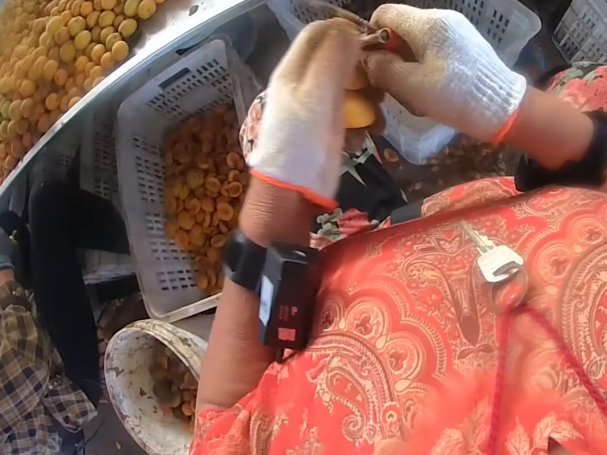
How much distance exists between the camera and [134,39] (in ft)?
2.021

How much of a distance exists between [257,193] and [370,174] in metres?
0.206

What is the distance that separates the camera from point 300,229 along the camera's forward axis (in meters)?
0.251

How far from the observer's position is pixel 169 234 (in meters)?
0.855

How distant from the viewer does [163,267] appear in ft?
2.581

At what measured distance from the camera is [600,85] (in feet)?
0.977

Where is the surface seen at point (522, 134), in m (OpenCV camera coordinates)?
(0.138, -0.059, 0.185)

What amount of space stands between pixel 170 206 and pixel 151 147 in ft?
0.570

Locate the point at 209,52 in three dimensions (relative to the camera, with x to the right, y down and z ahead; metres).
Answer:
(-0.246, -0.389, 0.732)

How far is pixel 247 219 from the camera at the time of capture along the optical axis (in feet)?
0.787

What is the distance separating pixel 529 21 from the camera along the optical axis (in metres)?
0.479

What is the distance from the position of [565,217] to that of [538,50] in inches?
31.61

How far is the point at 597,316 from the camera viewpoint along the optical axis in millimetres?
120

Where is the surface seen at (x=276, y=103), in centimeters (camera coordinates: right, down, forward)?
(-2.0, -7.8, 21.6)

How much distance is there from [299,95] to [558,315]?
0.193 m

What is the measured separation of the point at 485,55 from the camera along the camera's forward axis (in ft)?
0.600
